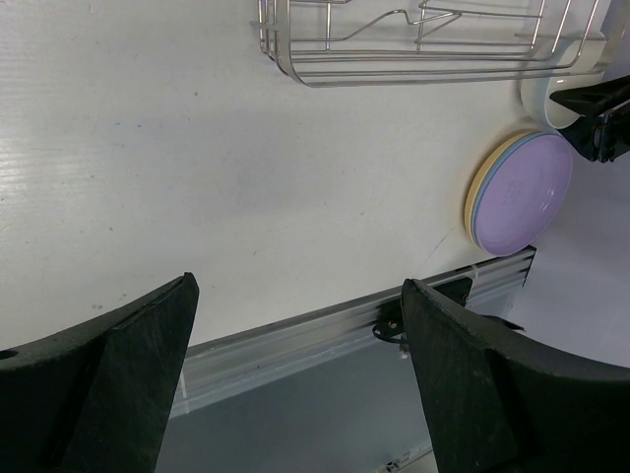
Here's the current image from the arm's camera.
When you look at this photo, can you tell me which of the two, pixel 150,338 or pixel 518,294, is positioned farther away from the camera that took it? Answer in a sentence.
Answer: That's pixel 518,294.
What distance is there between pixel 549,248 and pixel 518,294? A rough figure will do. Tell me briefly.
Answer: Somewhere around 5 inches.
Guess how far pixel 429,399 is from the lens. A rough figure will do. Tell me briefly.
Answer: Looks like 5 inches.
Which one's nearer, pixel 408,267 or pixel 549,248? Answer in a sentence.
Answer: Pixel 408,267 is in front.
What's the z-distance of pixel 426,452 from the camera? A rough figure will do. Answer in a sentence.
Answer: Its depth is about 38 inches.
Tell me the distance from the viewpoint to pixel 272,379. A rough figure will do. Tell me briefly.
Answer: Maybe 22 inches.
